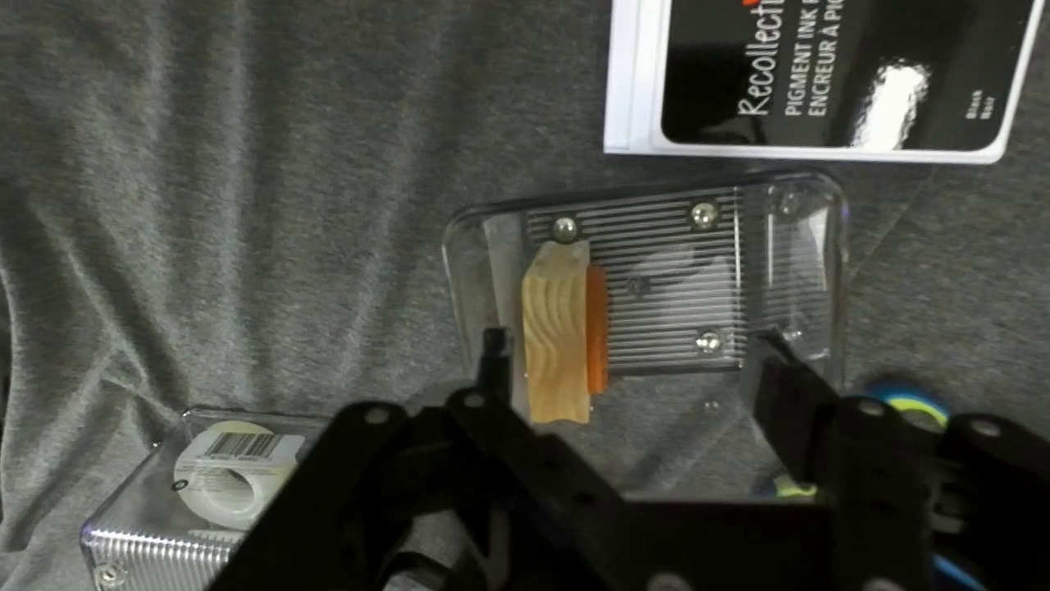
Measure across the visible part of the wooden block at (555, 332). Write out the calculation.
Physical size: about 2.8 cm
Endpoints: (524, 334), (607, 330)
Apparent size = sqrt((607 - 524)^2 + (334 - 330)^2) = 83 px
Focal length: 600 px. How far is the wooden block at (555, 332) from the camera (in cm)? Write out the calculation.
Depth = focal length * physical size / apparent size = 600 * 2.8 / 83 = 20.2 cm
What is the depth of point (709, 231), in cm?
22.8
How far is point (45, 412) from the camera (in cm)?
29.8
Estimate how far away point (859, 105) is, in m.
0.194
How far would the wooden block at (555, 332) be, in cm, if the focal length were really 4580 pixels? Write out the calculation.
Depth = focal length * physical size / apparent size = 4580 * 2.8 / 83 = 154.5 cm
